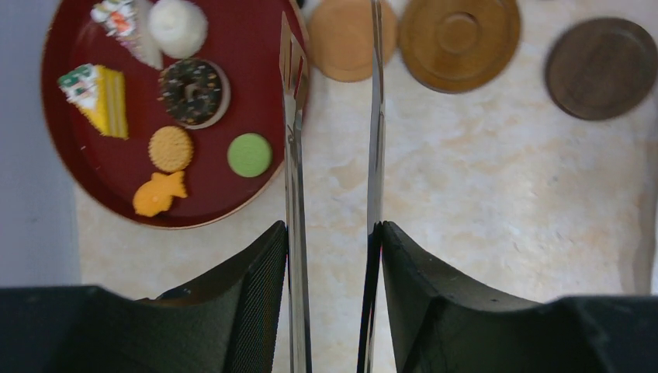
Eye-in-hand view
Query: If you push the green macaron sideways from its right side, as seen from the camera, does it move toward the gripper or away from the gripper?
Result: away from the gripper
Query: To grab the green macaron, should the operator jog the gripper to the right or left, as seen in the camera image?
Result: left
